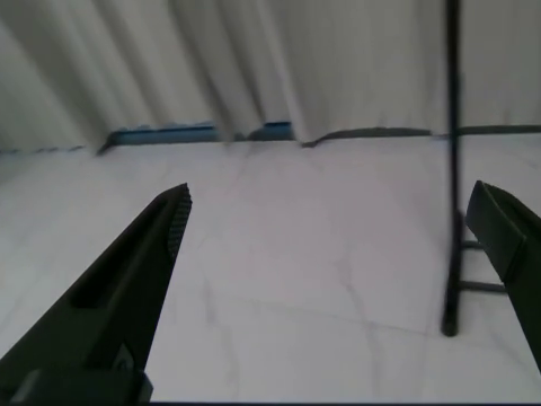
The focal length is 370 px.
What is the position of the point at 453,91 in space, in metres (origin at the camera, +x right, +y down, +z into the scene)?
(0.316, -0.192, 0.607)

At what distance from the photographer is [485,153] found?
1281mm

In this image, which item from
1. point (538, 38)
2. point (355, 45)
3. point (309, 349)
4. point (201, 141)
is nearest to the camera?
point (309, 349)

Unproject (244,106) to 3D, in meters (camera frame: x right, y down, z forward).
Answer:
(-0.114, -0.435, 1.672)

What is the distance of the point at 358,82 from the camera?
1534 mm

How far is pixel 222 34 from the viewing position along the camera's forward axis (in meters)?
1.49

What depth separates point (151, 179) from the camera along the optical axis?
1901 millimetres

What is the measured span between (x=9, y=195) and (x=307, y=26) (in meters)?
1.99

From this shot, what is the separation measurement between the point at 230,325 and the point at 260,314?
0.09 m

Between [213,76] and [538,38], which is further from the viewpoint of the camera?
[213,76]

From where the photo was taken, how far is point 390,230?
3.690ft

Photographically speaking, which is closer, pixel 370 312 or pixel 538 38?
pixel 370 312

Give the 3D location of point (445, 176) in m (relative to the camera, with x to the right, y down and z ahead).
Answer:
(0.610, -0.092, 1.227)

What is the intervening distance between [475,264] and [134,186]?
5.166 feet

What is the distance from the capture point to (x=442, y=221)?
1.08 metres

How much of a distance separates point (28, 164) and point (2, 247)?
1102mm

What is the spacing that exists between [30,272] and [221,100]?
104.1 centimetres

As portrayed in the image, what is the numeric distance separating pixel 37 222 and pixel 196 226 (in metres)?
0.95

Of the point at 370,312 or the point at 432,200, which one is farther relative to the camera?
the point at 432,200

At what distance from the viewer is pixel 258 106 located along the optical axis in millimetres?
1774

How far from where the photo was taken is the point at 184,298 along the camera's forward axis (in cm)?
115.9

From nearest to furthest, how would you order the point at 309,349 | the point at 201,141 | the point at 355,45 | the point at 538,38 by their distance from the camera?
the point at 309,349, the point at 538,38, the point at 355,45, the point at 201,141

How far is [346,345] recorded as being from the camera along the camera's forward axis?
865 millimetres
